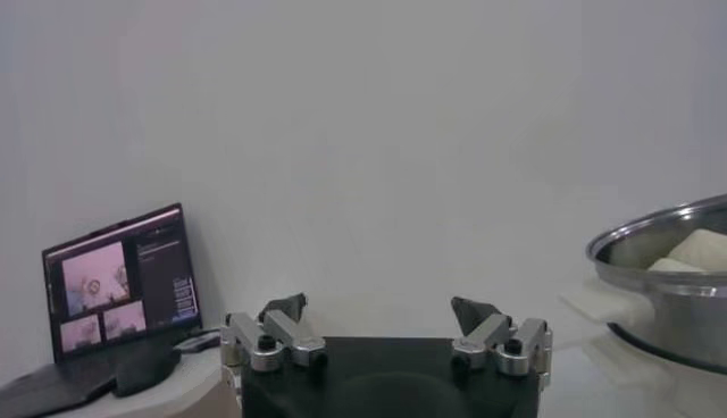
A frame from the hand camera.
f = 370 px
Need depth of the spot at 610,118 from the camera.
61.1 cm.
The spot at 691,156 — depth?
58.7 cm.
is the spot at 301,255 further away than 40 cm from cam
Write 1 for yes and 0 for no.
1
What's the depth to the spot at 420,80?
67.4 cm.
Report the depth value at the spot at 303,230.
73.1 cm.
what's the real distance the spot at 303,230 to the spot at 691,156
66.5 cm.
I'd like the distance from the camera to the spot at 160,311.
73.9 cm.
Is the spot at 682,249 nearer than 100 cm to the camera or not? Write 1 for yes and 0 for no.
1
